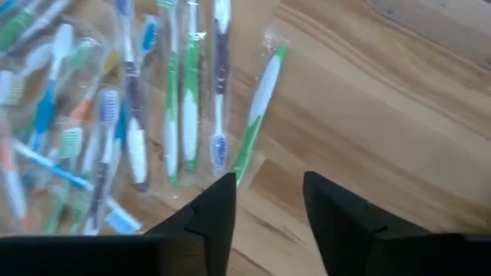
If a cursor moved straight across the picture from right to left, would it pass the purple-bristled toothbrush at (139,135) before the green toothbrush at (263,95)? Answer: No
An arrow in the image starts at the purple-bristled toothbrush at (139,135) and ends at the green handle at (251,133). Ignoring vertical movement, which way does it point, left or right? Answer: Right
